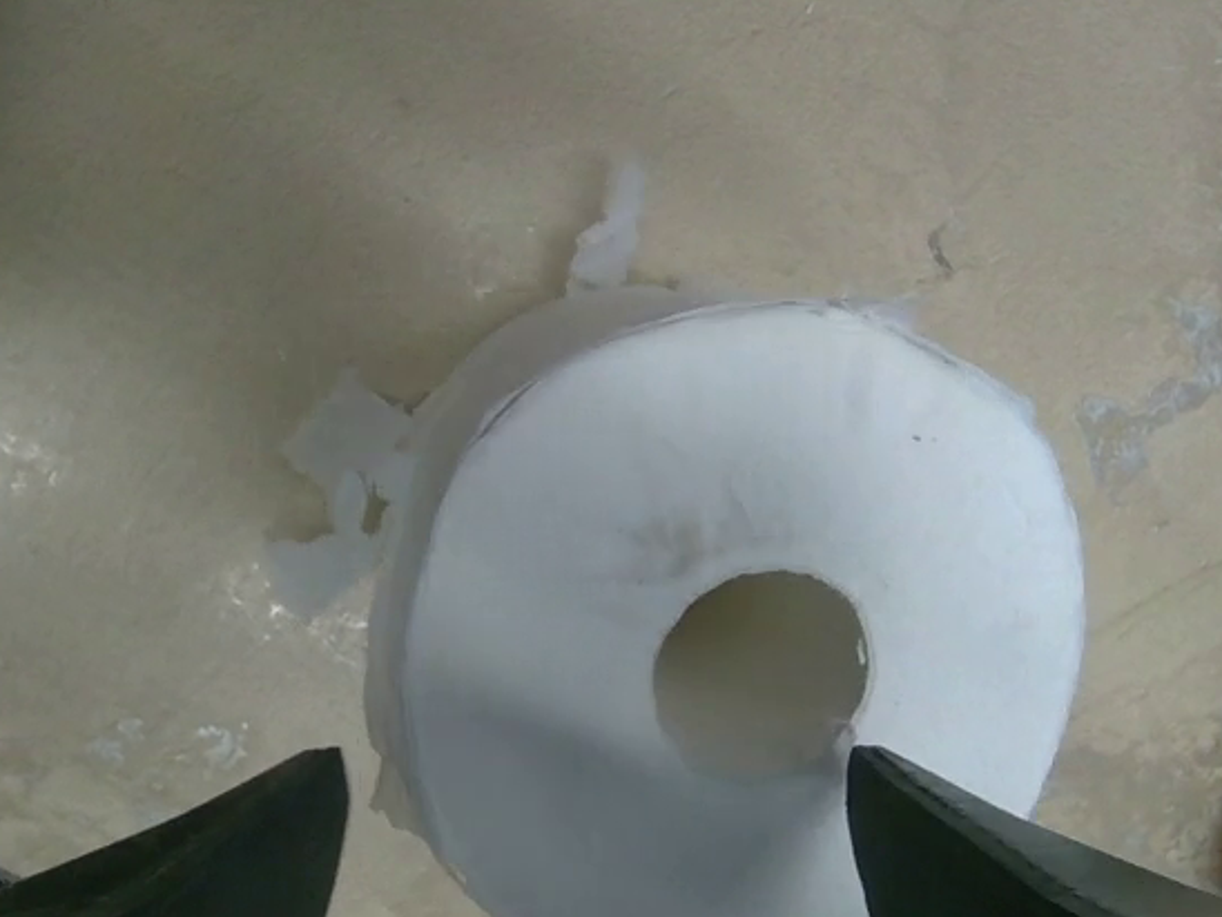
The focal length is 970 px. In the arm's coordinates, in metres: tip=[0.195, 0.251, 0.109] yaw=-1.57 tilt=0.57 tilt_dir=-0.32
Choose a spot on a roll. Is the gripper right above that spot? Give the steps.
Roll: at (732, 572)
Going straight down, the gripper lands at: (592, 757)
Offset right in the picture ≈ 0.021 m
Offset up in the picture ≈ 0.029 m
Picture right, in the arm's axes = (cos(yaw), sin(yaw)) = (cos(-1.57), sin(-1.57)) = (0.001, -1.000)
Picture up, in the arm's axes = (-sin(yaw), cos(yaw)) = (1.000, 0.001)
Move = offset right × picture right + offset up × picture up = 0.021 × (0.001, -1.000) + 0.029 × (1.000, 0.001) = (0.029, -0.021) m
Target = tip + move = (0.195, 0.251) + (0.029, -0.021) = (0.224, 0.230) m
Length of the move = √(0.029² + (-0.021)²) = 0.036 m
Lined up (within 0.02 m)? 0.036 ≥ 0.02, so no
